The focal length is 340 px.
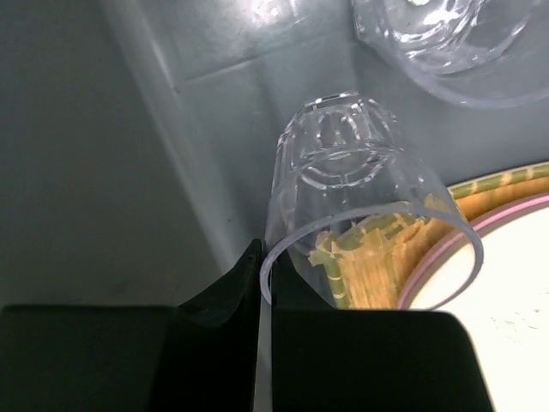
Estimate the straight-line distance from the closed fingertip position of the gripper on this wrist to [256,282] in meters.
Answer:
0.054

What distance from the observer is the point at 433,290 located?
0.693 ft

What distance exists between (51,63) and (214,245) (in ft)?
0.440

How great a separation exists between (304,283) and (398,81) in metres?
0.138

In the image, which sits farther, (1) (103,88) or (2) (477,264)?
(2) (477,264)

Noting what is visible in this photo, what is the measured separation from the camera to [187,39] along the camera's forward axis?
6.97 inches

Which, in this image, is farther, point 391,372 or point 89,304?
point 89,304

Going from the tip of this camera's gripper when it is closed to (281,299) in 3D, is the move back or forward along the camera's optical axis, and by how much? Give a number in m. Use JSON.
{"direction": "back", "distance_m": 0.067}

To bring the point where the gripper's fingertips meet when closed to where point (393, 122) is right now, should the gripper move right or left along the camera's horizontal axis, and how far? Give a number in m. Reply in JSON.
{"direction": "right", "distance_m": 0.069}

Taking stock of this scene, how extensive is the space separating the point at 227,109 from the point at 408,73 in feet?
0.334

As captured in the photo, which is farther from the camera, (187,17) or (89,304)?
(187,17)

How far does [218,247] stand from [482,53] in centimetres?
19.2

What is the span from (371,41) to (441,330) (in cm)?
17.5

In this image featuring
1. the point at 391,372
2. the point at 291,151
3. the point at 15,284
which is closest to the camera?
the point at 391,372

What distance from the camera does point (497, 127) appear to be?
7.58 inches

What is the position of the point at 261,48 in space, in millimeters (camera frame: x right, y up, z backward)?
(-11, 82, -178)

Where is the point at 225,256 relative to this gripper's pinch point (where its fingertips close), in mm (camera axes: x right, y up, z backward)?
(-33, -17, -81)

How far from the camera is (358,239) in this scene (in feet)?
0.659

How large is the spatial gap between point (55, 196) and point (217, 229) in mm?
116

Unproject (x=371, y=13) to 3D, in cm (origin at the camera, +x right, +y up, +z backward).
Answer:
(4.6, 9.7, -17.0)

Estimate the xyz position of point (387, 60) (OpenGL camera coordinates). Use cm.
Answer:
(5.6, 7.7, -17.9)

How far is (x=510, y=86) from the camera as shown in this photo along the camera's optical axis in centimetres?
18.3

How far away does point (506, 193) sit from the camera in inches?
7.79

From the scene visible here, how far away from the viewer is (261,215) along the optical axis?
219mm

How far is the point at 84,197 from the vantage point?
127 mm

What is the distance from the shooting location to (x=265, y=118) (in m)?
0.193

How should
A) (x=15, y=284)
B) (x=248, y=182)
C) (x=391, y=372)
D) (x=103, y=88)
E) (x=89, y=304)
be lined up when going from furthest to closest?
1. (x=248, y=182)
2. (x=103, y=88)
3. (x=89, y=304)
4. (x=15, y=284)
5. (x=391, y=372)
